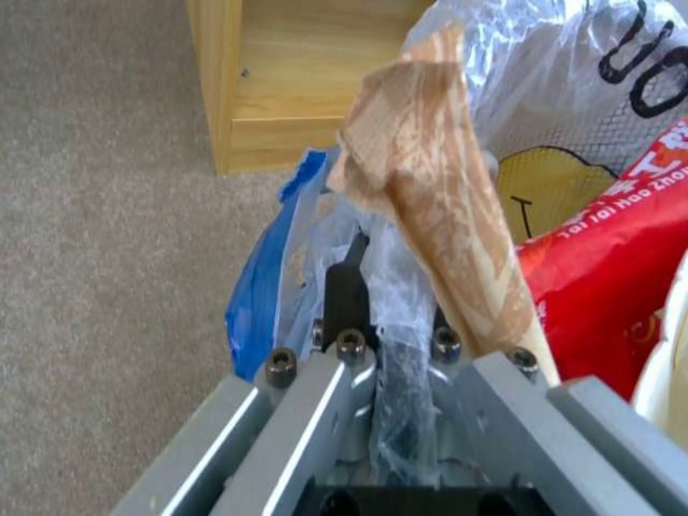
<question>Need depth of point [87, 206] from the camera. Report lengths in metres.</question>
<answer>0.460 m</answer>
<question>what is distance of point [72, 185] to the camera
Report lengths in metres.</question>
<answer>0.464 m</answer>
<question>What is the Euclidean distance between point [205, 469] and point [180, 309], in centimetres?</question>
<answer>42.4 cm</answer>
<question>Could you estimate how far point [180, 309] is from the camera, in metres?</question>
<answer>0.452 m</answer>
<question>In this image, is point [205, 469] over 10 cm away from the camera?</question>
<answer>No</answer>
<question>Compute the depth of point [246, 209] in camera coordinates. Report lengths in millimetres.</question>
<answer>538 mm</answer>
